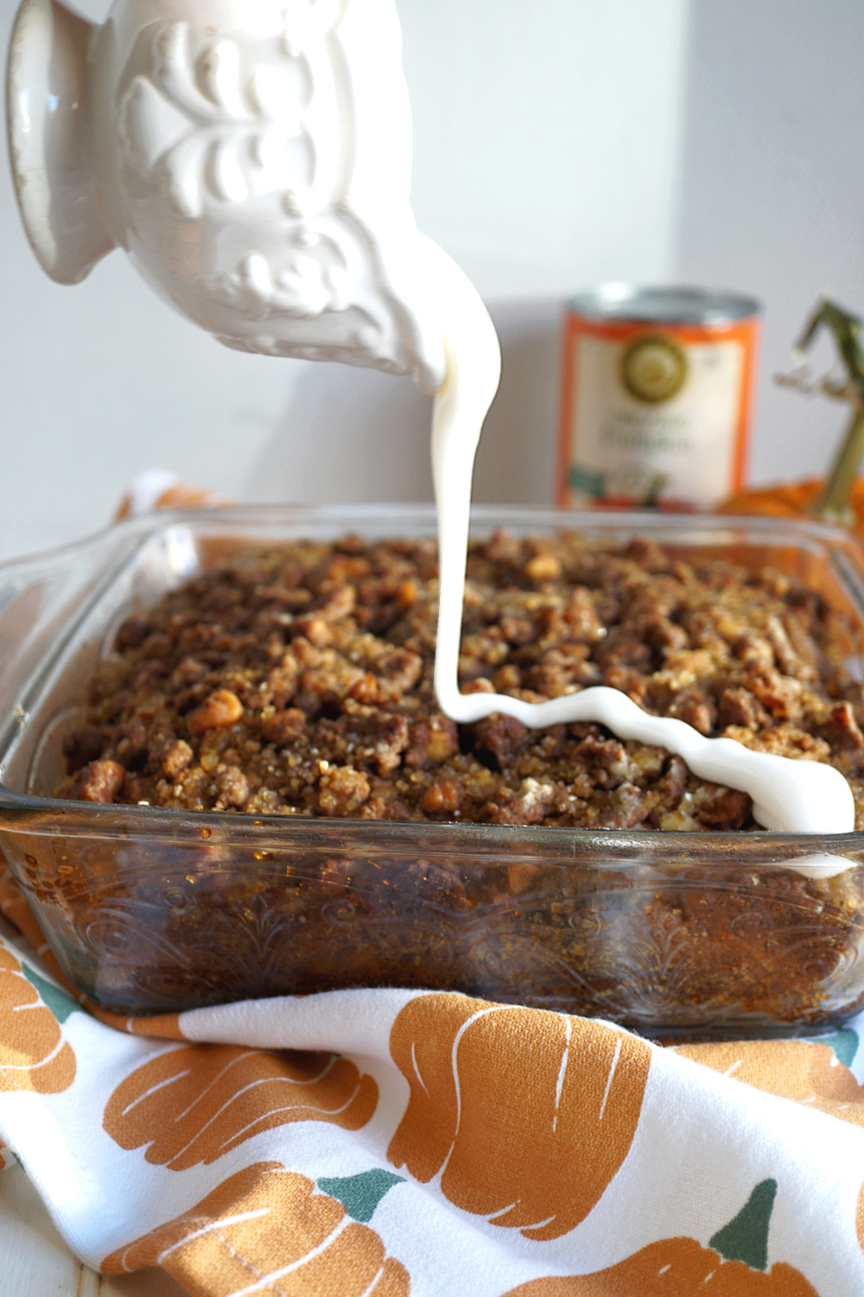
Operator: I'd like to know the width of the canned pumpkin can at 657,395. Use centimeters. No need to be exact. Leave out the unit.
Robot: 8
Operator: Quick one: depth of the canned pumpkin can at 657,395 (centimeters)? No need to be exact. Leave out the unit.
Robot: 67
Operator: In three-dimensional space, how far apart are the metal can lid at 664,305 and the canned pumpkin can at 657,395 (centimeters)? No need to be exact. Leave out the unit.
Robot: 4
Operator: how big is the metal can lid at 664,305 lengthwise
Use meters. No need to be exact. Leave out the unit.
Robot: 0.08
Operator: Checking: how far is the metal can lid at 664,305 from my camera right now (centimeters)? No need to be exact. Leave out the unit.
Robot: 69
